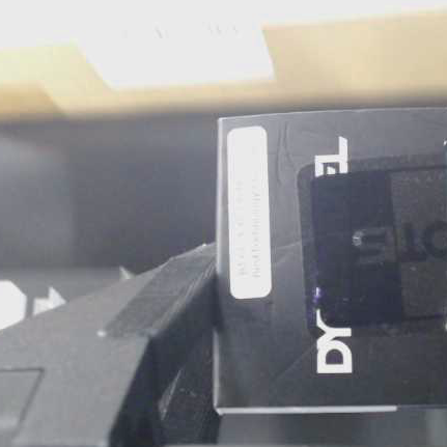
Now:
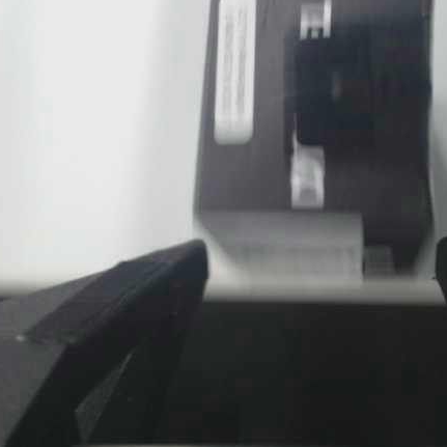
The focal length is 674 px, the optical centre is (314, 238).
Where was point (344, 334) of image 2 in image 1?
hidden
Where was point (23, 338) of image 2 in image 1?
on the gripper
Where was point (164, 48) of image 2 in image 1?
out of view
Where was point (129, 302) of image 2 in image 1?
on the gripper
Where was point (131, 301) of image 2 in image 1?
on the gripper
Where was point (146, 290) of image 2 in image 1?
on the gripper
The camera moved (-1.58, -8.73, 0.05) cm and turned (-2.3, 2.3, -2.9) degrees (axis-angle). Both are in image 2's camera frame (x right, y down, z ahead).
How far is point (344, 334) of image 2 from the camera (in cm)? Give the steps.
In image 1: hidden, so can't triangulate
Estimated depth ≈ 27.8 cm
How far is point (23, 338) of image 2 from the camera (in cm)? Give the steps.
In image 1: it moves with the camera, so can't triangulate
Estimated depth ≈ 8.6 cm
